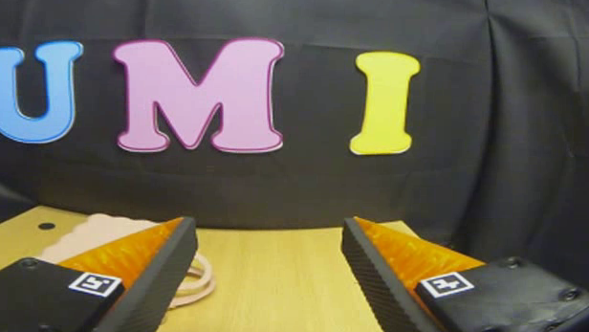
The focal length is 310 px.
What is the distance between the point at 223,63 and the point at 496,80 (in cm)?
78.8

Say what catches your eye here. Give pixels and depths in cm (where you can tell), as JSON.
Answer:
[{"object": "handle", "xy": [204, 282]}, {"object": "light wooden table", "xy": [277, 304], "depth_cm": 54.2}, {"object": "suitcase", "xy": [92, 232]}]

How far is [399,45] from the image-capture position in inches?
26.46

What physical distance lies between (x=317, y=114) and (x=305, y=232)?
377 mm

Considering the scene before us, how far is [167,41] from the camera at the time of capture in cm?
58.0

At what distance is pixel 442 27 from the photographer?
681 millimetres

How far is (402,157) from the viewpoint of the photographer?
2.523ft

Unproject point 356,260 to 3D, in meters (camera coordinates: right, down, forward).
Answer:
(0.028, 0.050, 0.131)

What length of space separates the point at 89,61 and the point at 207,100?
0.310m

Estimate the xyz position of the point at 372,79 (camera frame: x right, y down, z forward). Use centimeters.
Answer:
(18.9, -22.5, 67.9)

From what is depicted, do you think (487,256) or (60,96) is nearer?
(60,96)

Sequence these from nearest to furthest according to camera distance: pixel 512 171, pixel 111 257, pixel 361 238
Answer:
pixel 111 257
pixel 361 238
pixel 512 171

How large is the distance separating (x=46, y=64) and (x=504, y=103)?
1.243 metres

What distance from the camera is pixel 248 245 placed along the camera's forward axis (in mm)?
754

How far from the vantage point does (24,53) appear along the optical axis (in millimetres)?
471

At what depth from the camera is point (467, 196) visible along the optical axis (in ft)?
2.855

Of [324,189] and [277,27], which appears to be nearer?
[277,27]

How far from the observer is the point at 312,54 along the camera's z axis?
25.15 inches
